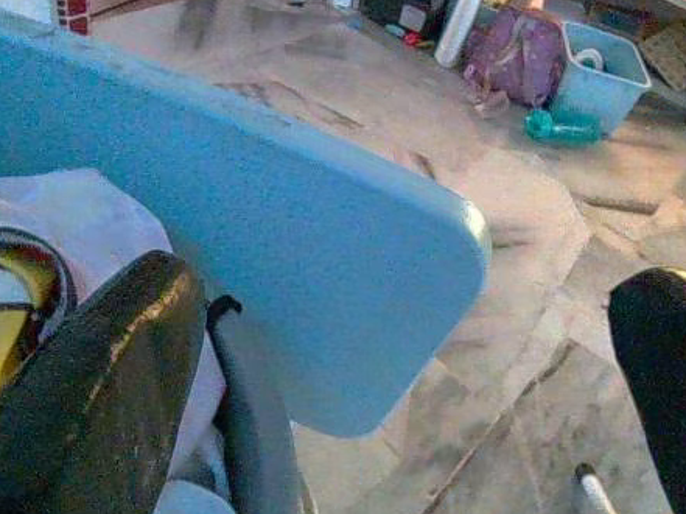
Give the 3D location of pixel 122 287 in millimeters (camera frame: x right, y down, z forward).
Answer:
(-30, 4, 86)

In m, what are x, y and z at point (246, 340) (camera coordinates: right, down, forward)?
(-0.043, 0.037, 0.282)

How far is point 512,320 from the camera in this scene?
1137 millimetres

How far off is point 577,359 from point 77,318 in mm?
1135

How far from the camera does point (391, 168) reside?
0.310 meters

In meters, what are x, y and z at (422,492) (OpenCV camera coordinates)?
(0.114, 0.338, 0.891)

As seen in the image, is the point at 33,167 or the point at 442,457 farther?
the point at 442,457

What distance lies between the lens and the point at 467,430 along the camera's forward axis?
966 millimetres

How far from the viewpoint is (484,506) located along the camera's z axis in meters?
0.894

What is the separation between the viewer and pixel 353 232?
1.033 feet

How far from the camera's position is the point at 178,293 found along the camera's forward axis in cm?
9.2

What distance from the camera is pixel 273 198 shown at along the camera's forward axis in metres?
0.320

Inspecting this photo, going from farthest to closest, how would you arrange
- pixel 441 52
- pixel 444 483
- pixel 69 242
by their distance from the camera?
pixel 441 52 → pixel 444 483 → pixel 69 242

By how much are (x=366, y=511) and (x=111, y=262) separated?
722 millimetres

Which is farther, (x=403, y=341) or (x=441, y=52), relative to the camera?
(x=441, y=52)

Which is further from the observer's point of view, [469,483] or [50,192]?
[469,483]

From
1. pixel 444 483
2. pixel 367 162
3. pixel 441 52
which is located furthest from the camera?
pixel 441 52

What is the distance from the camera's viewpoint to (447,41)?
173.5cm

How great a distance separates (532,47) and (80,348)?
173.4 centimetres

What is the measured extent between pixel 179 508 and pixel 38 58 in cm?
23.3

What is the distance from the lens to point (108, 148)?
0.332m

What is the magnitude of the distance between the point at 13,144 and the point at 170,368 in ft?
1.023
